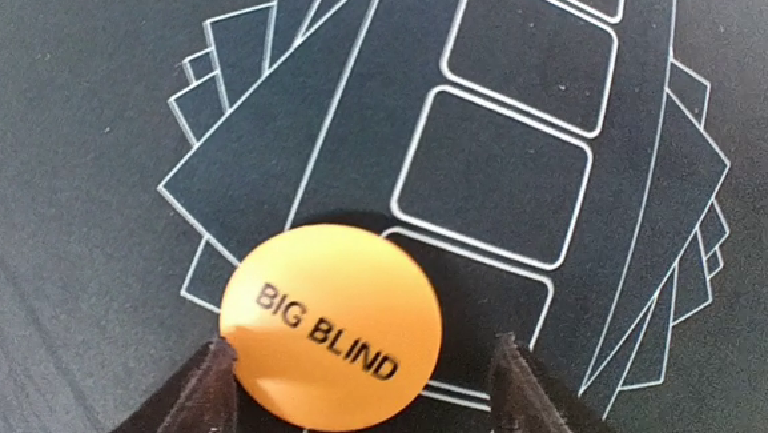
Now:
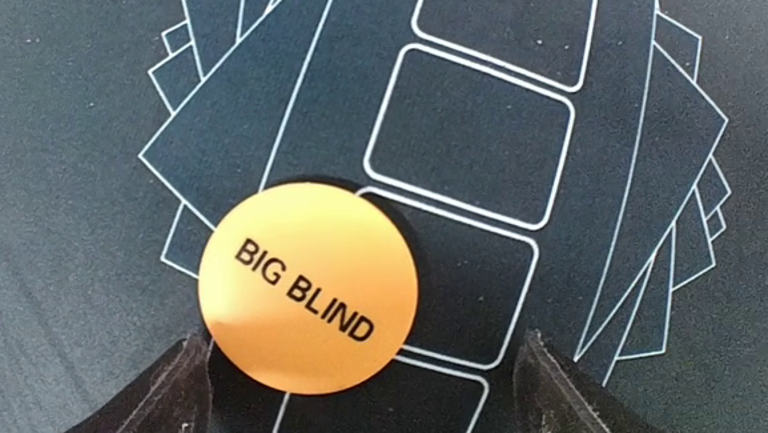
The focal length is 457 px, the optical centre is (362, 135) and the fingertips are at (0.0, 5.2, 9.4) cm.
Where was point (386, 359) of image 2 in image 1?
[411, 397]
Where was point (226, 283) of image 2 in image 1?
[248, 321]
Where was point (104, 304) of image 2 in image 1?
[119, 335]
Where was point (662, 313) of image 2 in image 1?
[662, 346]
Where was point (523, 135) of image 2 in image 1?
[544, 178]
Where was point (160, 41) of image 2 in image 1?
[182, 68]
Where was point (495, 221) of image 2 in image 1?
[515, 262]
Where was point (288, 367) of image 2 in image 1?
[308, 404]
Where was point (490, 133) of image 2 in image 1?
[513, 177]
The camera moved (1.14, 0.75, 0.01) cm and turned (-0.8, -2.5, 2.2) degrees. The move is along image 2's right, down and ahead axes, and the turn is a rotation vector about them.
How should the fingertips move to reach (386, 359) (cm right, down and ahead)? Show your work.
Same point in image 1: (411, 397)
Lens distortion: noticeable, but triangulation still works here
Without the rotation = (411, 397) rotated by (0.8, 2.5, -2.2) degrees = (441, 388)
Shift in x = 441 - 386 = 55 px
Pixels from centre = 441 - 362 = 79 px
Depth = (focal length * move right - pixels from centre * move ahead) / shift = (457 * 1.14 - 79 * 0.01) / 55 = (520.98 - 0.79) / 55 = 520.19 / 55 = 9.5 cm
Right of the camera ≈ 0.6 cm
Down from the camera ≈ 5.0 cm
From the fingertips = (right, down, depth) - fingertips = (0.6, 5.0, 9.5) - (0.0, 5.2, 9.4) = (0.6, -0.2, 0.1) cm
Between the fingers? yes
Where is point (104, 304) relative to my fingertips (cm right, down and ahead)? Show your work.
Same point in image 1: (119, 335)
Lens distortion: too large to triangulate
Depth by eye ≈ 9.8 cm
Right of the camera ≈ -6.5 cm
Down from the camera ≈ 4.3 cm
From the fingertips = (right, down, depth) - fingertips = (-6.5, 4.3, 9.8) - (0.0, 5.2, 9.4) = (-6.5, -0.9, 0.4) cm
Between the fingers? no
